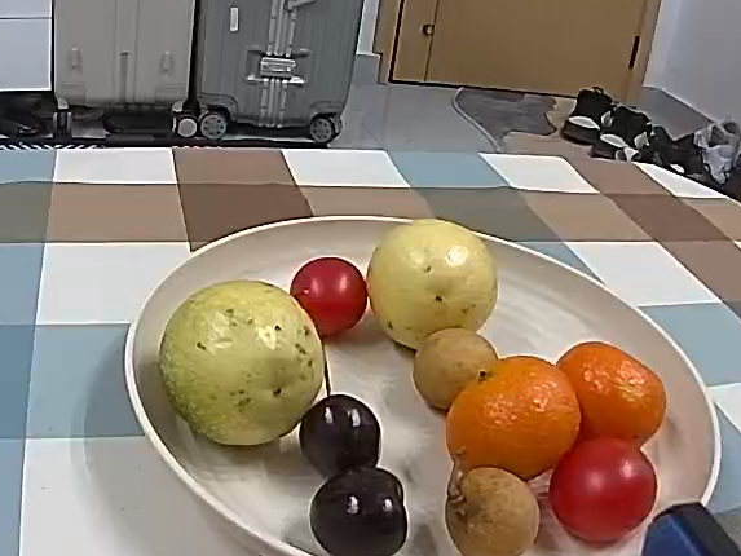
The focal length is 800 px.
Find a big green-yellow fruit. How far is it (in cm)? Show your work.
Location: (241, 356)
Endpoints: (182, 302), (299, 419)
Size in the image = √((299 - 182)² + (419 - 302)²) = 165 px
Real size ≈ 5.6 cm
Distance = focal length × real size / size in the image = 800 × 5.6 / 165 = 27.2 cm
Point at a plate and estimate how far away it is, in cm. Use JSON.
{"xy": [550, 309], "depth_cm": 37.2}
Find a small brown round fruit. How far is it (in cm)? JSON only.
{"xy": [493, 513], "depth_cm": 23.3}
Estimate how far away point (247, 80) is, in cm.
196.7
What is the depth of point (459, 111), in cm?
273.3
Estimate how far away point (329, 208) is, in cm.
47.6
